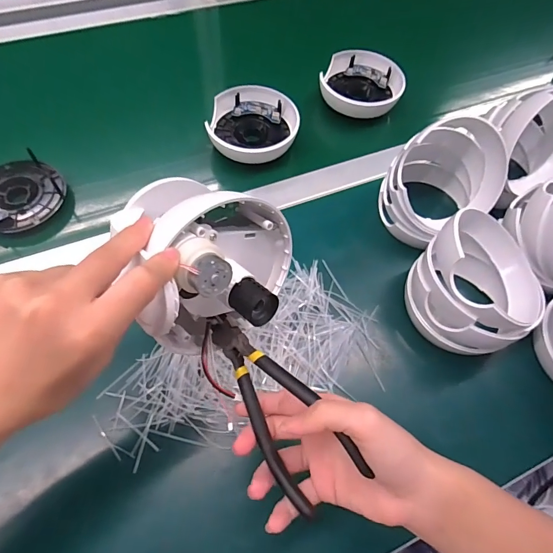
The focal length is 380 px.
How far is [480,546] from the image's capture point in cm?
22.0

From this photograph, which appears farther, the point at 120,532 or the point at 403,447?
the point at 120,532

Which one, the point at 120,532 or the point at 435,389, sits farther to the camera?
the point at 435,389

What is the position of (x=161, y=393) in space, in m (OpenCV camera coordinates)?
(-0.105, 0.107, 0.348)

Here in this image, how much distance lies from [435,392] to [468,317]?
9.0 cm

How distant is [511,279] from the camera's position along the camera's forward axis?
37.9 centimetres

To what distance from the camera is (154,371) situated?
358mm

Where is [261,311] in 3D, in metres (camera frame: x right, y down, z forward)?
(-0.009, 0.022, 0.242)

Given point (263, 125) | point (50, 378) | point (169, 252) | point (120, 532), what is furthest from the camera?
point (263, 125)

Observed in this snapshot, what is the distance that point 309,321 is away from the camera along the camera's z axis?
1.282 feet

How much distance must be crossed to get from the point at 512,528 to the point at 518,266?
0.795 feet

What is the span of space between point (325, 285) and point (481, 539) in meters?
0.249

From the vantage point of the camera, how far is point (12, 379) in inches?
6.65

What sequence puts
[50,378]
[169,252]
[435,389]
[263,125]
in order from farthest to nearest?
[263,125] > [435,389] > [169,252] > [50,378]

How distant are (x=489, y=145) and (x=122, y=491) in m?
0.481

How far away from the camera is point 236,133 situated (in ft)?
1.653

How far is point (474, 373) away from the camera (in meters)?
0.381

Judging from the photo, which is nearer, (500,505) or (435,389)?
(500,505)

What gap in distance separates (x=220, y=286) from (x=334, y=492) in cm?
15.5

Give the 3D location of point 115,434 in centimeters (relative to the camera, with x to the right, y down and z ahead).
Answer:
(-14.0, 13.7, 33.2)

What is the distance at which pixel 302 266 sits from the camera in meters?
0.425

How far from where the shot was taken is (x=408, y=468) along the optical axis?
0.708ft

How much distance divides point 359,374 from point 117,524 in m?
0.242
